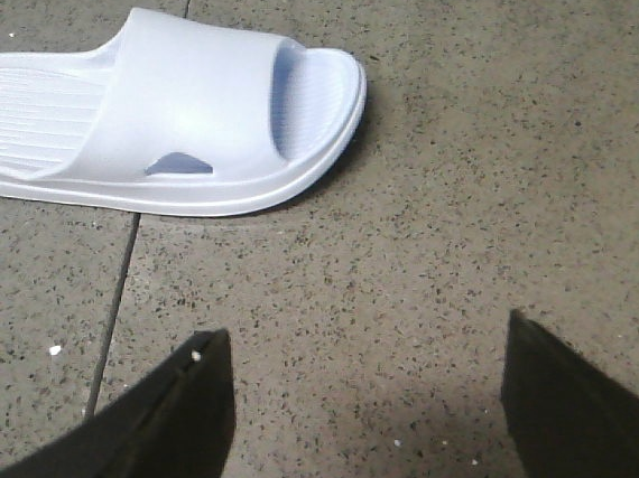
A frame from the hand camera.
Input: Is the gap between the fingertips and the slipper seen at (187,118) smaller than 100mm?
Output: nope
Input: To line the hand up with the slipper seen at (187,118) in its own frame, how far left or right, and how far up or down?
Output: 83mm to the left and 23mm up
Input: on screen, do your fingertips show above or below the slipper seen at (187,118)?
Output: below
